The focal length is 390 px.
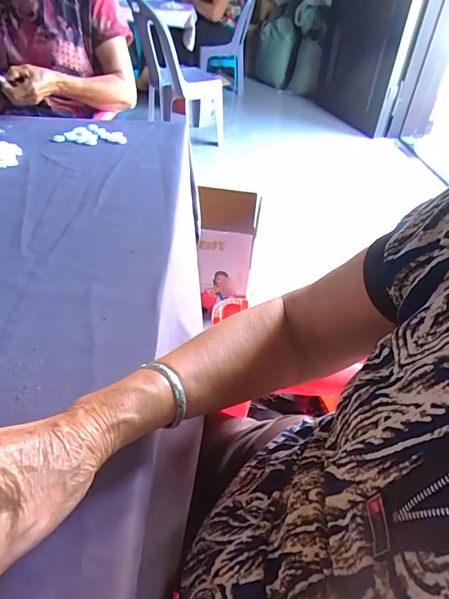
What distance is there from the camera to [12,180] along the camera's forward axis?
650mm

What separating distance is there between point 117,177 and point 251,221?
604mm

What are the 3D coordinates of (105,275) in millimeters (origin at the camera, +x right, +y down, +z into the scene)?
(-149, -30, 487)

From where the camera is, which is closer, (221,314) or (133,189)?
(133,189)

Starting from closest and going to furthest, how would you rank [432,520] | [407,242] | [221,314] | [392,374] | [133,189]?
[432,520] < [392,374] < [407,242] < [133,189] < [221,314]

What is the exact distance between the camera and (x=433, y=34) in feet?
6.827

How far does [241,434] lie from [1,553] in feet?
0.891

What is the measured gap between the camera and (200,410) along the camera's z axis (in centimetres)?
33.5

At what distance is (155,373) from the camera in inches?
11.79

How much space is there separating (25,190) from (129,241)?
8.53 inches

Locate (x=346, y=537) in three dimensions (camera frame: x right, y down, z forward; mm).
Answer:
(63, 123, 202)

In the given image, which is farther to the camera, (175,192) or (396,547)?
(175,192)

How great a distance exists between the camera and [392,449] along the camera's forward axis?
0.198m

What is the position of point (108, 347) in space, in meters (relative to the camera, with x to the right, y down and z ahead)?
(-0.118, 0.049, 0.399)

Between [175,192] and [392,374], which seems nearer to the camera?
[392,374]

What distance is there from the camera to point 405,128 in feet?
7.861

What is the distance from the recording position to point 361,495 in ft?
0.668

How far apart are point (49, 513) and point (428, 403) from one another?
0.679 ft

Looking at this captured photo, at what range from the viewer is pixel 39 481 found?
215 mm

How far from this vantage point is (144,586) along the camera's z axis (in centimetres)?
29.6

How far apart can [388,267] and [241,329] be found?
13.5 centimetres

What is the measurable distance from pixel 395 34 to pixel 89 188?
223.1 cm

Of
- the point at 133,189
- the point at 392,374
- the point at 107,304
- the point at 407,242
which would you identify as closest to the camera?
the point at 392,374
